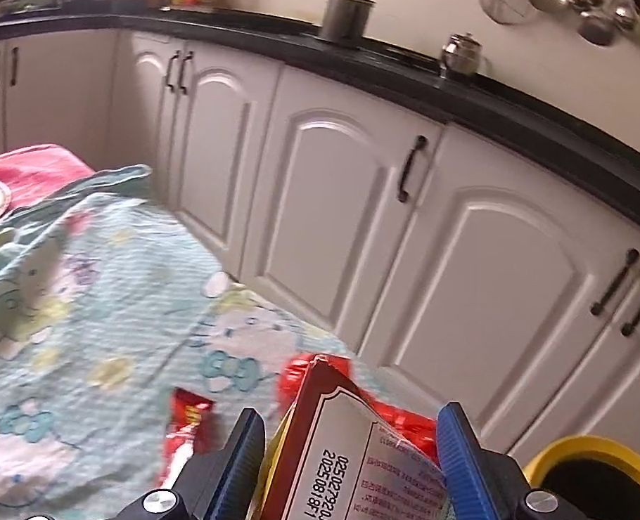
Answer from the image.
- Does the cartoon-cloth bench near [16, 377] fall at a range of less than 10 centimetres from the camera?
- No.
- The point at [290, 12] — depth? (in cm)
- 148.5 centimetres.
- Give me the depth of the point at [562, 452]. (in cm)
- 35.8 centimetres.
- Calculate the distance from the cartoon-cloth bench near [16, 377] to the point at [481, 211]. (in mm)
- 674 millimetres.
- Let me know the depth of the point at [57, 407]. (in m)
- 0.231 metres.
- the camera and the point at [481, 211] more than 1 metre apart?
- No.
